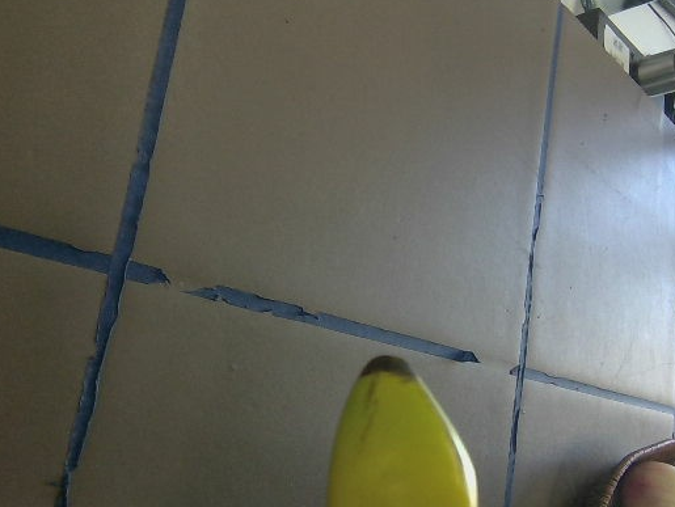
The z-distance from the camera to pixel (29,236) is 29.4 cm.
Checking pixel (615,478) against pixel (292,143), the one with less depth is pixel (292,143).
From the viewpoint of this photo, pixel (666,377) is 80.3 cm away.
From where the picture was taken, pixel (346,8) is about 44.6 cm away.
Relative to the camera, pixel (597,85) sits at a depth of 71.0 cm.
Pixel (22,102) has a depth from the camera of 29.6 cm.
